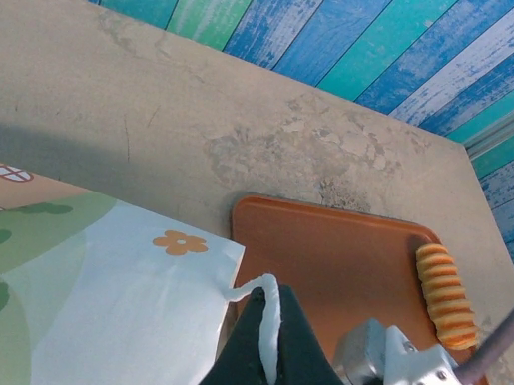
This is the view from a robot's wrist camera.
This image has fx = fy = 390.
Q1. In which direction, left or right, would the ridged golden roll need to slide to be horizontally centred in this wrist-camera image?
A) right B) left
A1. B) left

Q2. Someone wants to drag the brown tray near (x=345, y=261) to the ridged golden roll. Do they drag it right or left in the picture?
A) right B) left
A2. A) right

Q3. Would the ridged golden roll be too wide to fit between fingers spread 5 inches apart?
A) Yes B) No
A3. B) No

